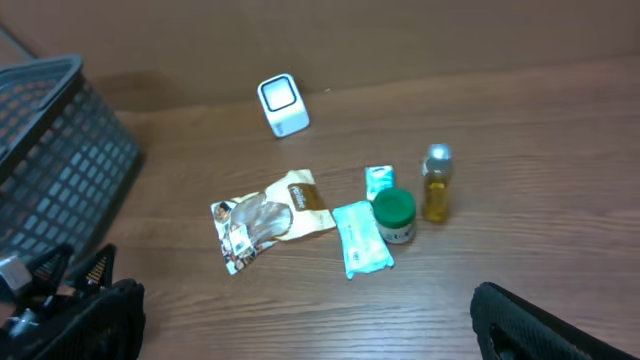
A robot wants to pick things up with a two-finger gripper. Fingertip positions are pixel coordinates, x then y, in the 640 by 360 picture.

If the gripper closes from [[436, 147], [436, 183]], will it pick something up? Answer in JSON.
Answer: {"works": true}

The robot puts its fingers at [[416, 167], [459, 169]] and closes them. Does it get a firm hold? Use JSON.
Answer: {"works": true}

